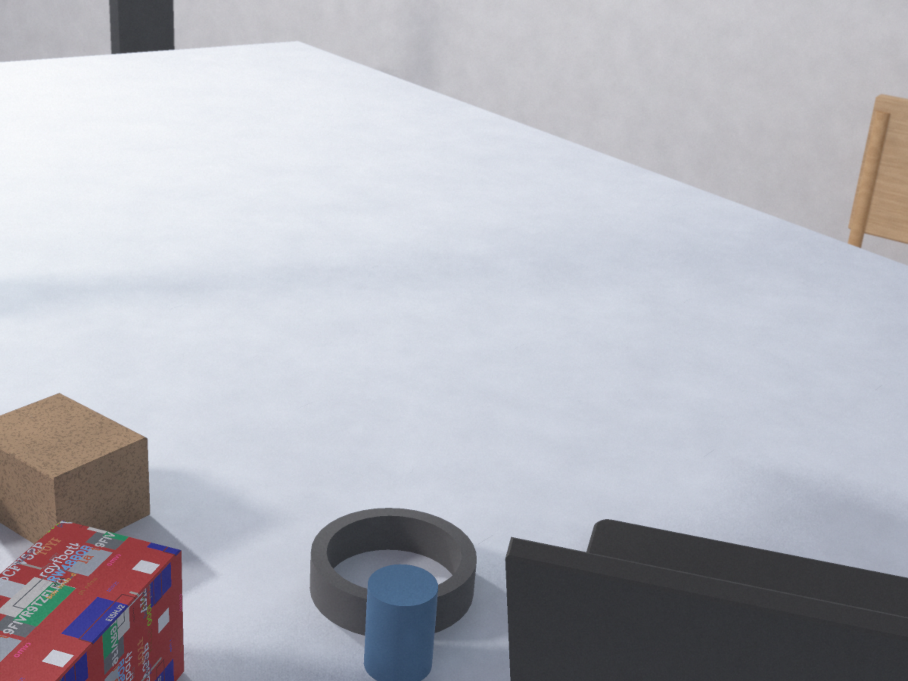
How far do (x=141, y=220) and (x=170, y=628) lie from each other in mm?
709

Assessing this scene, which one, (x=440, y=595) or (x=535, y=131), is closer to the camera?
(x=440, y=595)

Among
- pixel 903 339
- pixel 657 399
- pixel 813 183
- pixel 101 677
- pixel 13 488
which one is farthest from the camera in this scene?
pixel 813 183

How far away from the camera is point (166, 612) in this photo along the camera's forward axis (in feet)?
1.953

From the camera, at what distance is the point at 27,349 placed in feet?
3.131

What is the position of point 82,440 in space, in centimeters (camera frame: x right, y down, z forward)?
(-21.8, 5.9, 72.6)

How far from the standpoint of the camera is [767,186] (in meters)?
2.875

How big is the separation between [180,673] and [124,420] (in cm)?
28.0

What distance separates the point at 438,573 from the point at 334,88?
1.218 metres

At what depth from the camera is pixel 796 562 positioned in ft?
2.426

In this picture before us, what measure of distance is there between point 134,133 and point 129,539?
1.014 metres

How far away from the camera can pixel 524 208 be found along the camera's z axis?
1363 millimetres

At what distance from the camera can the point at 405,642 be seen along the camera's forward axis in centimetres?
62.0

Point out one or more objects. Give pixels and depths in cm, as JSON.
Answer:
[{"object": "box", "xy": [69, 469], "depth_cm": 69.6}]

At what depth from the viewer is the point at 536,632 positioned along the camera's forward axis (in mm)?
421

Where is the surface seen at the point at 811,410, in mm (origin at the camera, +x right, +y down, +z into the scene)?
(276, 54, 955)

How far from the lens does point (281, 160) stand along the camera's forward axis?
4.808 ft

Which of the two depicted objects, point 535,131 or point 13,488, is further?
point 535,131
